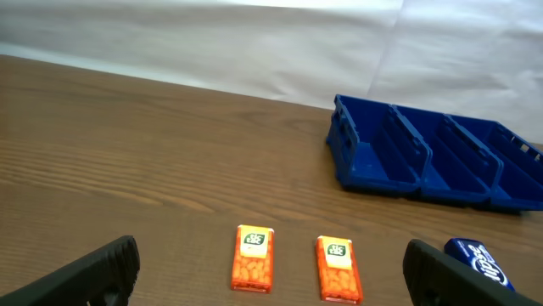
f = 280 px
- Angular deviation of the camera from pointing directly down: 56°
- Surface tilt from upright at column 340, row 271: 87°
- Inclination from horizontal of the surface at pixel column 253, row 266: 3°
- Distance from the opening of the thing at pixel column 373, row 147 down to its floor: 3 inches
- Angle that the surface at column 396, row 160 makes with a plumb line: 2°
